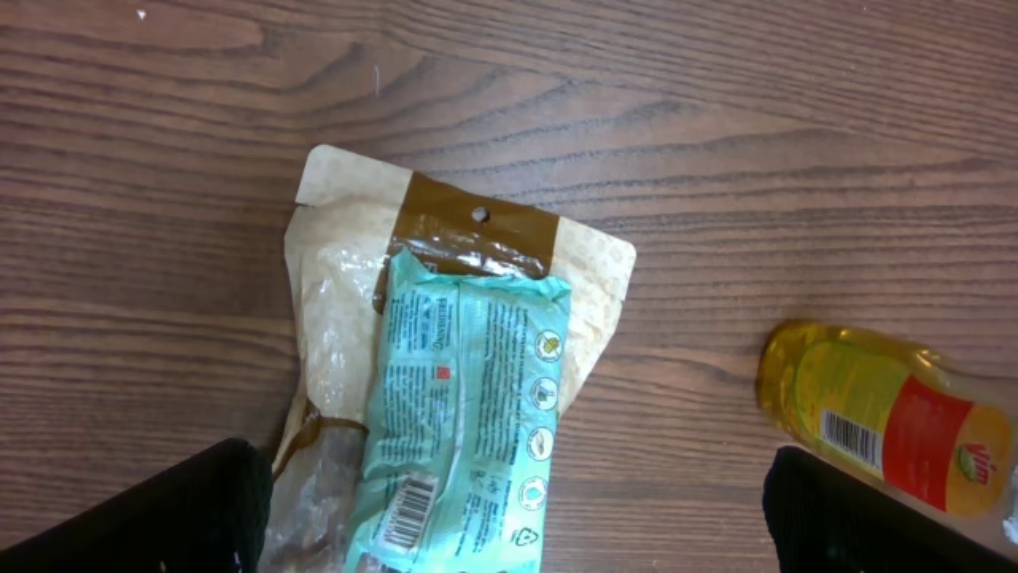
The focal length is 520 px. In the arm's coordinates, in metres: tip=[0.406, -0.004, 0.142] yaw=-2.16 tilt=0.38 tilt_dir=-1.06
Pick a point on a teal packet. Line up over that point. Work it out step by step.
Teal packet: pixel (471, 344)
Going straight down, the gripper lands at: (459, 341)
Offset right in the image ≈ 0.006 m
Offset up in the image ≈ -0.001 m
Image right, in the arm's axes = (cos(yaw), sin(yaw)) = (cos(-2.16), sin(-2.16)) = (-0.556, -0.831)
Image up, in the arm's axes = (-sin(yaw), cos(yaw)) = (0.831, -0.556)
Move = offset right · image right + offset up · image up = 0.006 · (-0.556, -0.831) + (-0.001) · (0.831, -0.556) = (-0.004, -0.004) m
Goal = tip + move = (0.406, -0.004) + (-0.004, -0.004) = (0.402, -0.008) m
Length of the move = √((-0.004)² + (-0.004)²) = 0.006 m
Lined up already (within 0.02 m)? 0.006 < 0.02, so yes
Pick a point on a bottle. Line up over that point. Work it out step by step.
Bottle: pixel (861, 390)
Going straight down, the gripper lands at: (459, 341)
Offset right in the image ≈ 0.173 m
Offset up in the image ≈ -0.025 m
Image right, in the arm's axes = (cos(yaw), sin(yaw)) = (cos(-2.16), sin(-2.16)) = (-0.556, -0.831)
Image up, in the arm's axes = (-sin(yaw), cos(yaw)) = (0.831, -0.556)
Move = offset right · image right + offset up · image up = 0.173 · (-0.556, -0.831) + (-0.025) · (0.831, -0.556) = (-0.117, -0.130) m
Goal = tip + move = (0.406, -0.004) + (-0.117, -0.130) = (0.289, -0.134) m
Length of the move = √((-0.117)² + (-0.130)²) = 0.175 m
Lined up already (within 0.02 m)? 0.175 ≥ 0.02, so no
